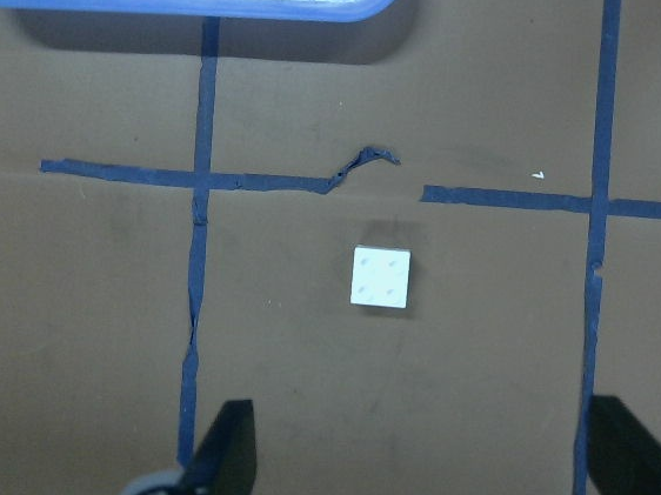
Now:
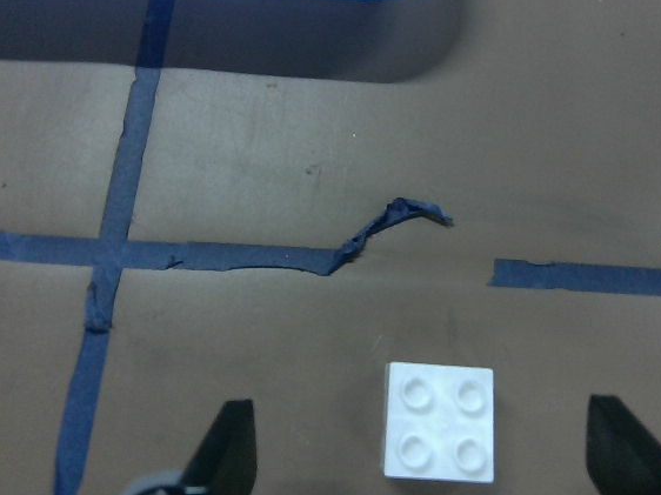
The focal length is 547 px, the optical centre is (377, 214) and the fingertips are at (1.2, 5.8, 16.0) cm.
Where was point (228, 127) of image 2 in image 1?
[262, 99]
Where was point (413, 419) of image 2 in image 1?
[365, 276]
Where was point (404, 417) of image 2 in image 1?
[360, 276]
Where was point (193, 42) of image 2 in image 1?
[235, 39]
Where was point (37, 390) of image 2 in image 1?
[173, 255]
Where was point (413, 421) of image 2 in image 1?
[365, 277]
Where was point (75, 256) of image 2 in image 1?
[182, 182]
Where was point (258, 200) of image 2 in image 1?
[282, 147]
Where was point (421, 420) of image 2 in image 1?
[369, 277]
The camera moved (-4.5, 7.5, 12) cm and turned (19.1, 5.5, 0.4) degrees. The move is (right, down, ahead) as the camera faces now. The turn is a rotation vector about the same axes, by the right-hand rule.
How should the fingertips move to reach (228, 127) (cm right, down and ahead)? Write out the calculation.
Same point in image 1: (262, 99)
Lens distortion: small
Without the rotation = (262, 99) rotated by (-19.1, -5.5, -0.4) degrees = (207, 284)
Disparity in y = 284 - 127 = 157 px
Pixels from centre = 284 - 214 = 70 px
Depth = (focal length × move down - pixels from centre × move ahead) / disparity = (547 × 7.5 - 70 × 12) / 157 = (4102.5 - 840) / 157 = 3262.5 / 157 = 20.8 cm
Right of the camera = (x - centre x) × depth / focal length = (228 - 377) × 20.8 / 547 = -5.7 cm
Down from the camera = (y - centre y) × depth / focal length = (127 - 214) × 20.8 / 547 = -3.3 cm
From the fingertips = (right, down, depth) - fingertips = (-5.7, -3.3, 20.8) - (1.2, 5.8, 16.0) = (-6.9, -9.1, 4.8) cm
Between the fingers? no
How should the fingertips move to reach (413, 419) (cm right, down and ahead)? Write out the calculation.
Same point in image 1: (365, 276)
Lens distortion: small
Without the rotation = (365, 276) rotated by (-19.1, -5.5, -0.4) degrees = (309, 477)
Disparity in x = 309 - 413 = -104 px
Pixels from centre = 309 - 377 = -68 px
Depth = (focal length × move right - pixels from centre × move ahead) / disparity = (547 × (-4.5) - (-68) × 12) / (-104) = (-2461.5 - (-816)) / (-104) = -1645.5 / (-104) = 15.8 cm
Right of the camera = (x - centre x) × depth / focal length = (413 - 377) × 15.8 / 547 = 1.0 cm
Down from the camera = (y - centre y) × depth / focal length = (419 - 214) × 15.8 / 547 = 5.9 cm
From the fingertips = (right, down, depth) - fingertips = (1.0, 5.9, 15.8) - (1.2, 5.8, 16.0) = (-0.2, 0.1, -0.2) cm
Between the fingers? yes
